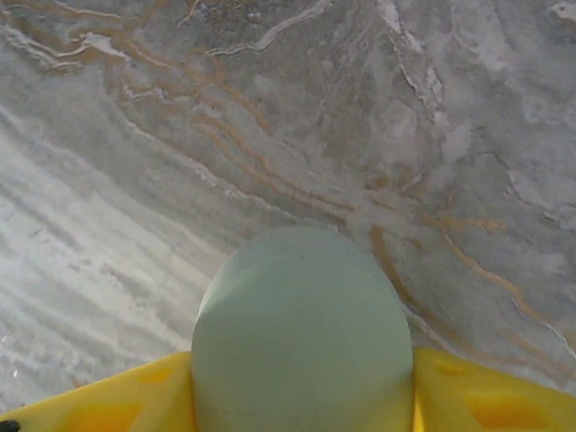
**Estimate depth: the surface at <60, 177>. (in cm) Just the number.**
11.4

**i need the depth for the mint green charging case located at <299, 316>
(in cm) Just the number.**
7.6

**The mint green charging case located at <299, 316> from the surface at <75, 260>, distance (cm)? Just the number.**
7.2

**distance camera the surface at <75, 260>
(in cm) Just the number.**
11.9

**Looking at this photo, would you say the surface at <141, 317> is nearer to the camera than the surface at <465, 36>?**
No

